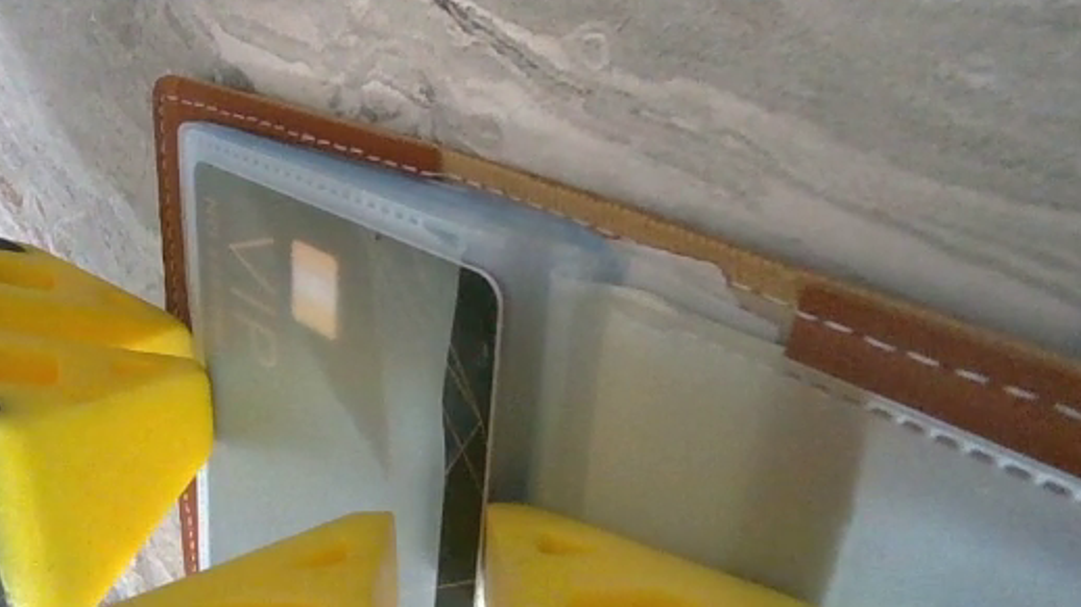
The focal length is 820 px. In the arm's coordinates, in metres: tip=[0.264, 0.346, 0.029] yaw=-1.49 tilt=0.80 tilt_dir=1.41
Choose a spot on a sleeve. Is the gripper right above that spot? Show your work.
Sleeve: pixel (328, 403)
Spot straight below the gripper: (460, 533)
Gap right in the image: about -0.023 m
Gap up in the image: about 0.010 m
Image right, in the arm's axes = (cos(yaw), sin(yaw)) = (cos(-1.49), sin(-1.49)) = (0.081, -0.997)
Image up, in the arm's axes = (-sin(yaw), cos(yaw)) = (0.997, 0.081)
Move = gap right * image right + gap up * image up = -0.023 * (0.081, -0.997) + 0.010 * (0.997, 0.081) = (0.008, 0.024) m
New position = tip + move = (0.264, 0.346) + (0.008, 0.024) = (0.272, 0.370) m
Distance to move = sqrt(0.008^2 + 0.024^2) = 0.025 m
Lined up (within 0.02 m)? 0.025 >= 0.02, so no
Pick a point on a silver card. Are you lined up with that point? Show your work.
Silver card: pixel (435, 551)
Spot straight below the gripper: (460, 533)
Gap right in the image: about -0.004 m
Gap up in the image: about -0.005 m
Image right, in the arm's axes = (cos(yaw), sin(yaw)) = (cos(-1.49), sin(-1.49)) = (0.081, -0.997)
Image up, in the arm's axes = (-sin(yaw), cos(yaw)) = (0.997, 0.081)
Move = gap right * image right + gap up * image up = -0.004 * (0.081, -0.997) + (-0.005) * (0.997, 0.081) = (-0.005, 0.004) m
New position = tip + move = (0.264, 0.346) + (-0.005, 0.004) = (0.259, 0.350) m
Distance to move = sqrt((-0.005)^2 + 0.004^2) = 0.006 m
Lined up (within 0.02 m)? 0.006 < 0.02, so yes
